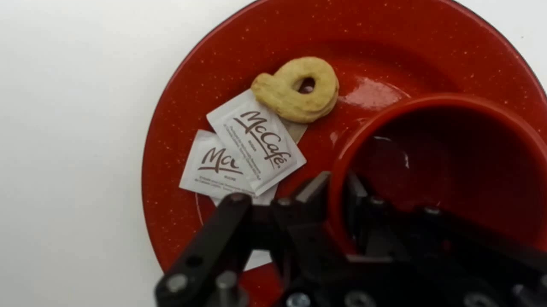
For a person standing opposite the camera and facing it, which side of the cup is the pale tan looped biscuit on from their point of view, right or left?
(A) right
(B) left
A
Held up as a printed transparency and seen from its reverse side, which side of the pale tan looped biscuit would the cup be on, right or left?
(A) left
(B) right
A
